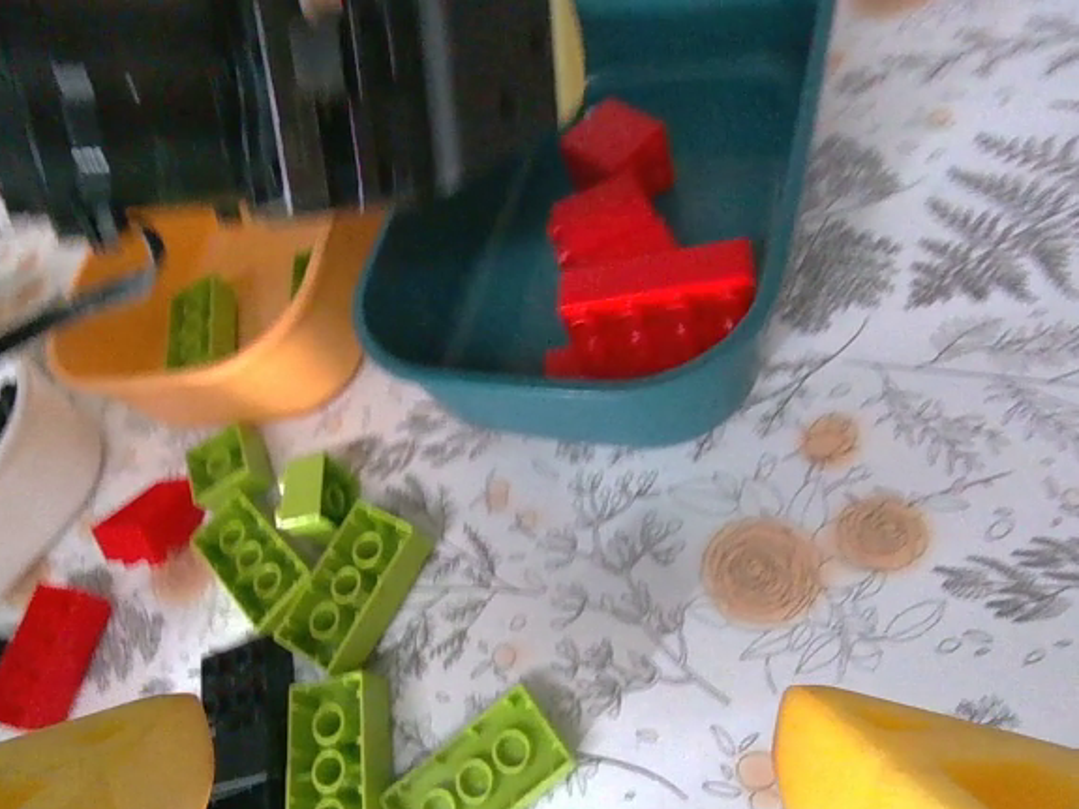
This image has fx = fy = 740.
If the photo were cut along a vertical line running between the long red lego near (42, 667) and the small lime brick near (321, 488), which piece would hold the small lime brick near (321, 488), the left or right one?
Right.
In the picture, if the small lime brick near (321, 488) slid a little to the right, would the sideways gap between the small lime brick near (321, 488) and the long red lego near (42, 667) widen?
Yes.
